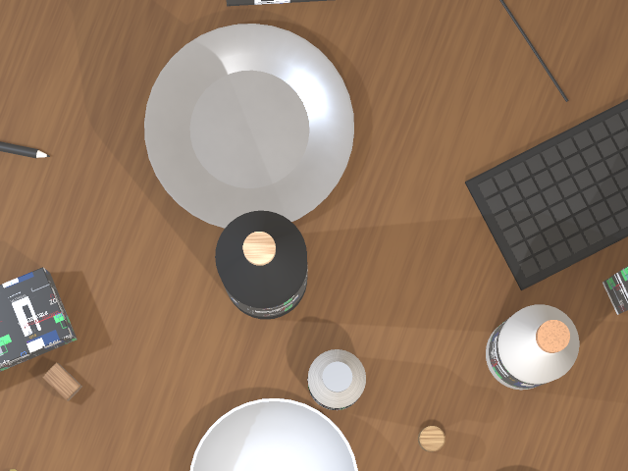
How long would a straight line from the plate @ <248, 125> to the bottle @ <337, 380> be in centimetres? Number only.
32

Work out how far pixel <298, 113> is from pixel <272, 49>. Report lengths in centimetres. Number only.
7

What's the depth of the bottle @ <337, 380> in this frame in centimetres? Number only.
212

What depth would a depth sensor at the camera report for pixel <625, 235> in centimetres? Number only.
226

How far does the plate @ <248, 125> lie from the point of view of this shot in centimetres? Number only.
228

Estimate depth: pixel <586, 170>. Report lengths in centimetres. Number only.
226

